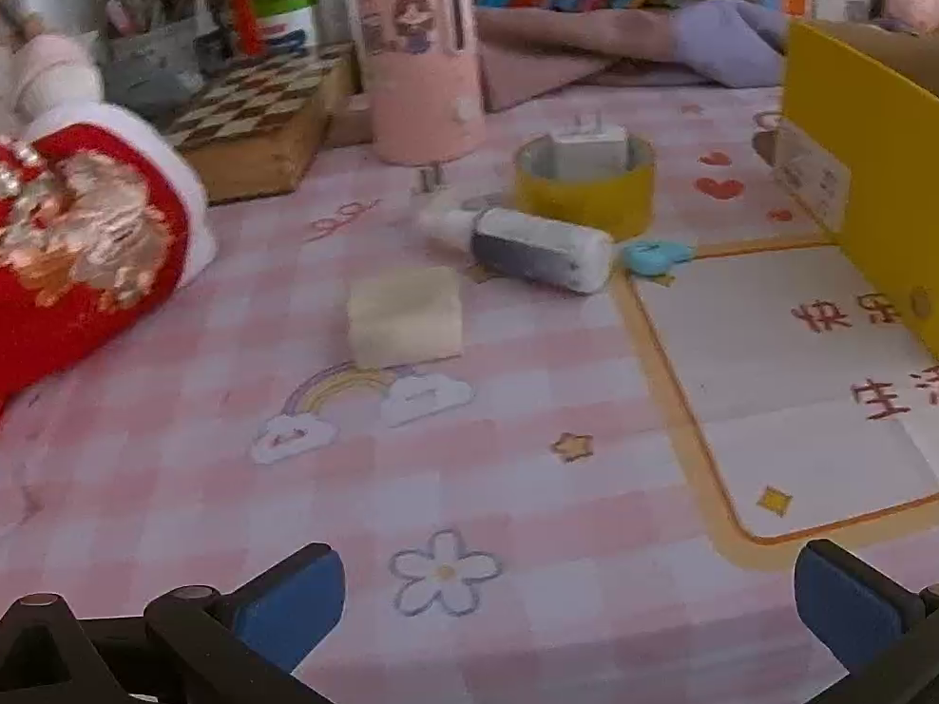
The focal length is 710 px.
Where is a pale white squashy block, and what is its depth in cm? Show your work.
Pixel: (403, 315)
Endpoints: (349, 323), (461, 310)
Size in pixels = sqrt((461 - 349)^2 + (323 - 310)^2) = 113 px
Real size ≈ 5.2 cm
Depth = focal length * real size / size in pixels = 710 * 5.2 / 113 = 32.7 cm
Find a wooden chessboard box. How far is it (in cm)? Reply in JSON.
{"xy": [255, 131], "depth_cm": 46.2}
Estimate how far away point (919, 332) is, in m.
0.338
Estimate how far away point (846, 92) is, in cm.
36.2
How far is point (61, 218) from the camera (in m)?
0.278
